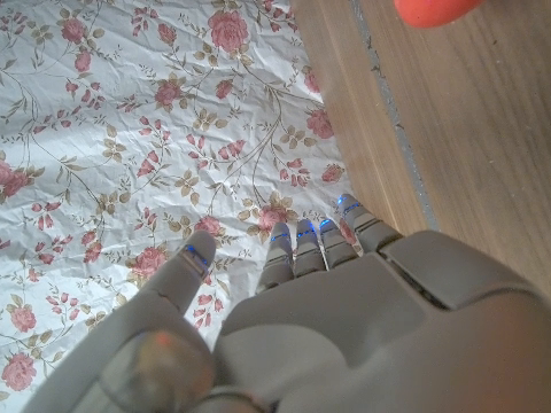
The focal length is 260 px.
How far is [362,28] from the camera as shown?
0.258 meters

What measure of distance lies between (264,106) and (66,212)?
43.4 cm

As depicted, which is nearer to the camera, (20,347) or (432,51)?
(432,51)

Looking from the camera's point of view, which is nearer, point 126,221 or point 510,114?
point 510,114

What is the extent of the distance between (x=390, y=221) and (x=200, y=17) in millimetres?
547

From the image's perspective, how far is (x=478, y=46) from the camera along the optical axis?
0.436 ft

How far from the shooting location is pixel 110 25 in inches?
22.90

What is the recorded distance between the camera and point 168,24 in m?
0.573

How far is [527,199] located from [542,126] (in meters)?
0.038

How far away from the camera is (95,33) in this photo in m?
0.584

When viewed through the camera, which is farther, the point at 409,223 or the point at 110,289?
the point at 110,289

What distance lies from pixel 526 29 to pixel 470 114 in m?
0.050

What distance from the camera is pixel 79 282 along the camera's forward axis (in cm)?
50.2

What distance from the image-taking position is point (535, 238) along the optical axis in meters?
0.131

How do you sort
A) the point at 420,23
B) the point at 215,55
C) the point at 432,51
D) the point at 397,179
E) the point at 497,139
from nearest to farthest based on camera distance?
the point at 420,23, the point at 497,139, the point at 432,51, the point at 397,179, the point at 215,55

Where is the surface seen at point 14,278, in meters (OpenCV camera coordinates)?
(-0.483, 0.124, 0.522)

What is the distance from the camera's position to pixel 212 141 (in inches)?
20.78

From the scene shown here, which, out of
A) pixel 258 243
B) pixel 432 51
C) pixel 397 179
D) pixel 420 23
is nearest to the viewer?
pixel 420 23

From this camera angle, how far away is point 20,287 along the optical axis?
20.54 inches

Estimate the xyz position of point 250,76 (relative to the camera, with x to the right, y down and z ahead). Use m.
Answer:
(-0.049, -0.251, 0.551)

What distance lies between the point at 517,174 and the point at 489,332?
0.133 m

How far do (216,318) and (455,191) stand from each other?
41.2cm

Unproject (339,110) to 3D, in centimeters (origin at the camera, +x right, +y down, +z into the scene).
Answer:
(10.8, -14.8, 42.7)
